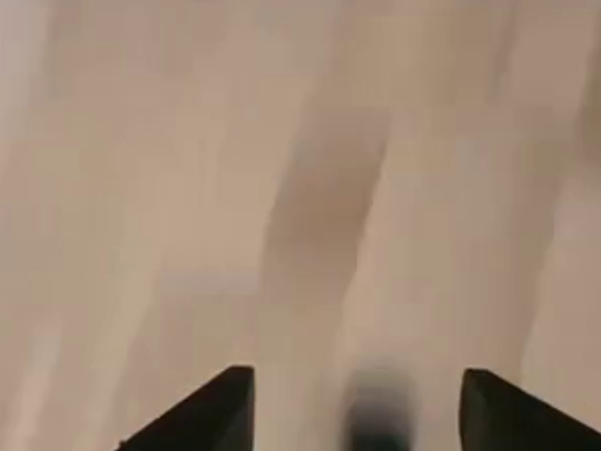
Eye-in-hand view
Question: Could you estimate how far the spot at pixel [296, 382] is from the camera?
A. 0.321m
B. 0.166m
Answer: A. 0.321m

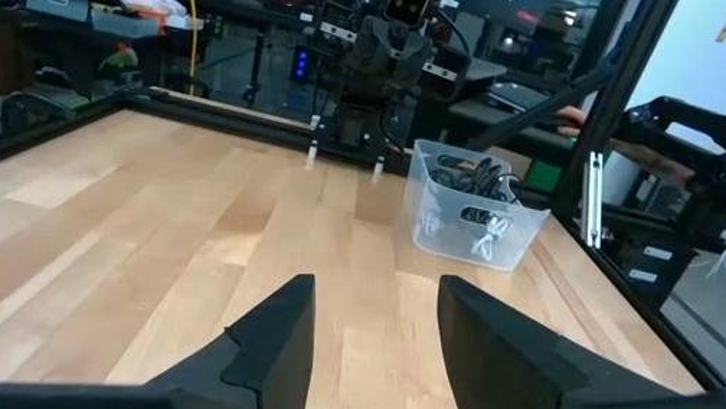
Question: Could you estimate how far the spot at pixel [66, 19] is from the camera?
A. 0.922m
B. 1.758m
C. 0.484m
D. 3.350m
Answer: B. 1.758m

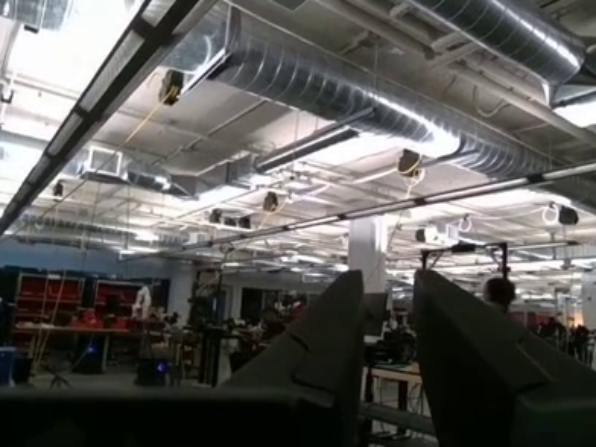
Question: Could you estimate how far the spot at pixel [551, 250] is from the camera?
A. 5.011m
B. 8.654m
Answer: A. 5.011m

